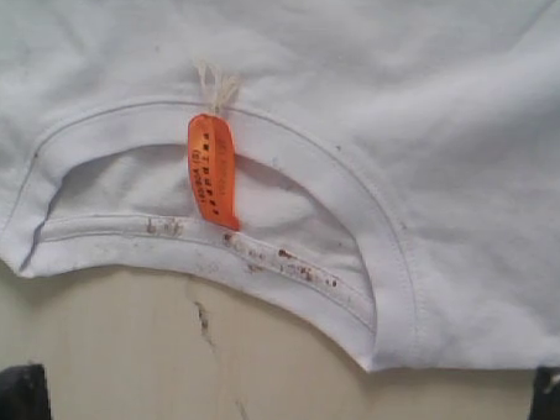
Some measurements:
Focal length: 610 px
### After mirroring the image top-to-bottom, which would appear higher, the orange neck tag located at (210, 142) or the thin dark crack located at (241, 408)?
the thin dark crack

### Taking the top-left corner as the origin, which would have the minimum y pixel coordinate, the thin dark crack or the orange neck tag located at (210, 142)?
the orange neck tag

